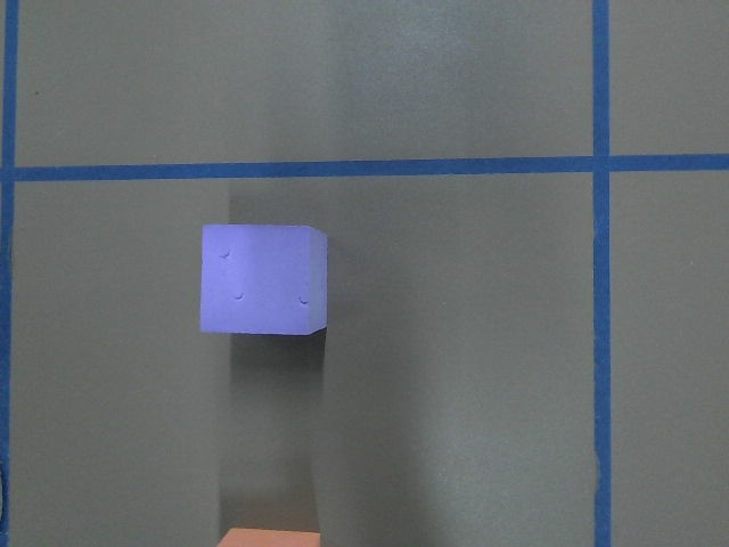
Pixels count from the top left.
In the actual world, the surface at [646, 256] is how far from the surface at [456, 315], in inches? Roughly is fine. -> I'd say 5 in.
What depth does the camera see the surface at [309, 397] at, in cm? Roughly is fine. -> I'd say 34 cm.
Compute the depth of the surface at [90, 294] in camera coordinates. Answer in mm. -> It's roughly 361 mm from the lens.
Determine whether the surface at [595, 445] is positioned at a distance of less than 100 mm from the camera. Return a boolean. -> false
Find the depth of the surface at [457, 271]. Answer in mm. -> The camera is 337 mm from the surface at [457, 271].
